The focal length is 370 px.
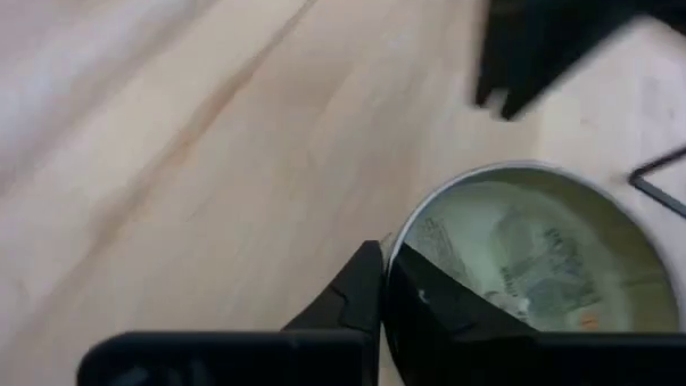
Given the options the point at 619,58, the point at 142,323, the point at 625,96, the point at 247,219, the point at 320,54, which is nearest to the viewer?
the point at 142,323

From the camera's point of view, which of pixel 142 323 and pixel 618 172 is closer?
pixel 142 323

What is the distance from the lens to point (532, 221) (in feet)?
0.431

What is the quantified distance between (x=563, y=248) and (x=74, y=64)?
244mm

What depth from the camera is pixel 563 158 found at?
0.916 feet

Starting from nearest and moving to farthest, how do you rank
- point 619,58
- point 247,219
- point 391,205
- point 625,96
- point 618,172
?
point 247,219, point 391,205, point 618,172, point 625,96, point 619,58

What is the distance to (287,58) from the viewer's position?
0.781 feet

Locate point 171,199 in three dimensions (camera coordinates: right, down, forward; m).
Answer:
(-0.083, 0.003, 0.179)

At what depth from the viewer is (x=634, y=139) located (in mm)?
318

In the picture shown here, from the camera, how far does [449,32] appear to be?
30.2 centimetres

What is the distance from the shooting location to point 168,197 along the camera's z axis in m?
0.179

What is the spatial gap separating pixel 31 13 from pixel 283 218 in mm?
175

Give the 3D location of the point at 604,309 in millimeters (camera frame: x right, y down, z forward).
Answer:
(91, 40, 127)

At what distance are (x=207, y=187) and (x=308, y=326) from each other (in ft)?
0.472

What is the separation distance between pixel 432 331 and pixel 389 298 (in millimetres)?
28

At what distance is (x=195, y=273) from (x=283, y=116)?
10.1 cm

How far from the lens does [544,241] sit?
13.1cm

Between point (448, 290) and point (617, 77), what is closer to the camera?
point (448, 290)

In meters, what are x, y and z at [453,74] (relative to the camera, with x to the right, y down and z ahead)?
(0.084, -0.090, 0.281)

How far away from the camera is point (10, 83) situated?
0.179m

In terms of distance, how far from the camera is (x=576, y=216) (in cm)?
13.0

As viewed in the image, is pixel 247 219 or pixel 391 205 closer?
pixel 247 219

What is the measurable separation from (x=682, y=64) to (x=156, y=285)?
21.67 inches
